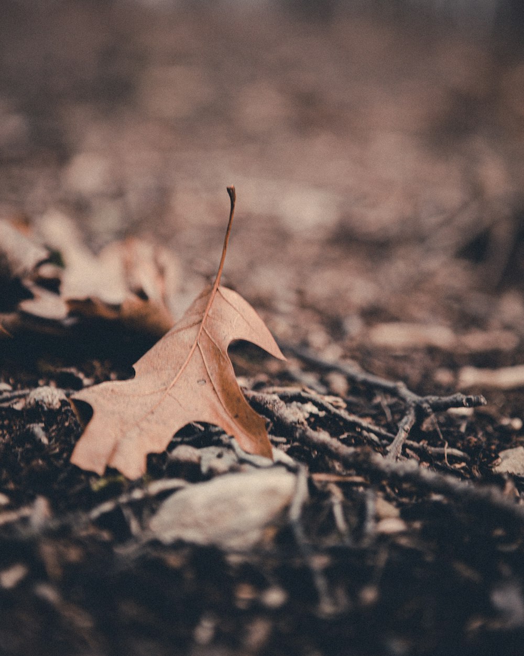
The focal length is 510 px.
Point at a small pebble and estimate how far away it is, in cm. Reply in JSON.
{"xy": [45, 398], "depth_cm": 18.4}
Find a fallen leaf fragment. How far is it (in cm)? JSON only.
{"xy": [177, 386], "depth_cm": 17.8}
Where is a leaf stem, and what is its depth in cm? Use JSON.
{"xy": [225, 239], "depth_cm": 17.7}
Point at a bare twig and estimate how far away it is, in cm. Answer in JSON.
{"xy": [392, 389], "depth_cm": 21.8}
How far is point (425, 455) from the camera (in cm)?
18.9
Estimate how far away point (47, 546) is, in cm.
14.5
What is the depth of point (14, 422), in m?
0.180
